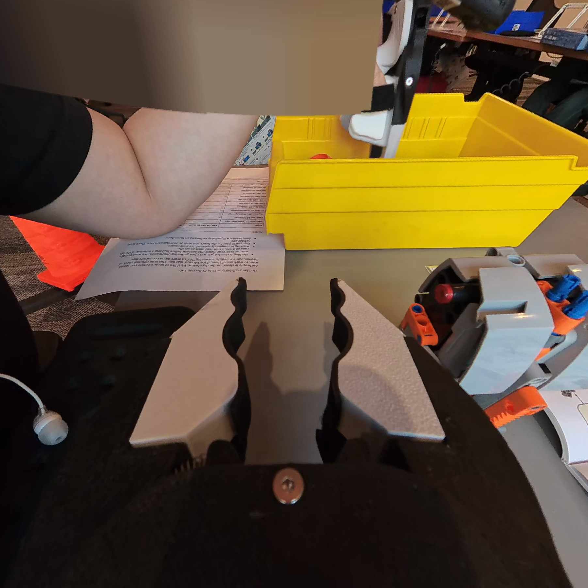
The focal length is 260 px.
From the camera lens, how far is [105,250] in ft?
0.99

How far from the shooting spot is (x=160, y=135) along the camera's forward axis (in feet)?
0.81

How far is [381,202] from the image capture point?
0.822 ft

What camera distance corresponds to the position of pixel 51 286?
1.23 m

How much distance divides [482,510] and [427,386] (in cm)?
2.9

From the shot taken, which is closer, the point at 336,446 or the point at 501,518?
the point at 501,518

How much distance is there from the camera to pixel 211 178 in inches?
10.94

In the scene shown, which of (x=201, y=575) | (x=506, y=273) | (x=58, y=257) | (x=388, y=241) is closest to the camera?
(x=201, y=575)

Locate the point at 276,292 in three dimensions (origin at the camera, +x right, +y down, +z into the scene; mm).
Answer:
(-17, -1, 256)

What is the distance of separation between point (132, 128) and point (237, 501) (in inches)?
12.48

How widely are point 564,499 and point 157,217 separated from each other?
1.266ft

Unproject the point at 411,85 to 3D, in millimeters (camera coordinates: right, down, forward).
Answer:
(115, -203, 265)

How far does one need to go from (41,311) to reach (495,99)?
1.58 metres

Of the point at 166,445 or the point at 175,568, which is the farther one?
the point at 166,445

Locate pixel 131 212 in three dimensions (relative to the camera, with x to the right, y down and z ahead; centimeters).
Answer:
(-16.3, -8.1, 26.6)

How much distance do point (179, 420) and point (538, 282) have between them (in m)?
0.14

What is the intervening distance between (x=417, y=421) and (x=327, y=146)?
41.4cm

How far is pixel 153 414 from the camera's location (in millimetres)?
66

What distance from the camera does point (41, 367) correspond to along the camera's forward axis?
0.29m

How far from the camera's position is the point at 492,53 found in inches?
80.46

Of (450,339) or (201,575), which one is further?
(450,339)

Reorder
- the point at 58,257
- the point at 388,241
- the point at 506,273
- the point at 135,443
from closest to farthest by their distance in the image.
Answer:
1. the point at 135,443
2. the point at 506,273
3. the point at 388,241
4. the point at 58,257

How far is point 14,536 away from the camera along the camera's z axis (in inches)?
4.72
